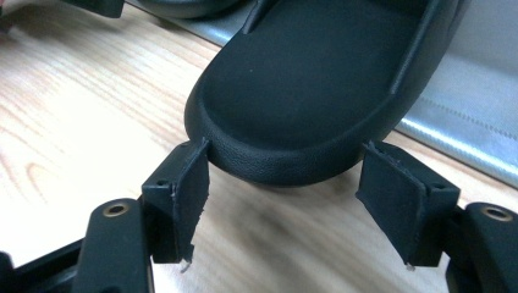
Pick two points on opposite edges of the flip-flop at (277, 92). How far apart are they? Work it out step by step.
Actual size ≈ 9.6 cm
Edge pixels: (192, 92), (419, 92)
Size in the image = 419 - 192 = 227 px
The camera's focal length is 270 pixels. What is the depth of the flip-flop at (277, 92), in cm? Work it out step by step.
Distance from the camera = focal length · actual size / size in the image = 270 · 9.6 / 227 = 11.4 cm
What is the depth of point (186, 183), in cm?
7.3
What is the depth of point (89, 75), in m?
0.179
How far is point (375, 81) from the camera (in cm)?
11.0
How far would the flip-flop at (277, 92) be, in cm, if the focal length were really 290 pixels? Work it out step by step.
Distance from the camera = focal length · actual size / size in the image = 290 · 9.6 / 227 = 12.3 cm
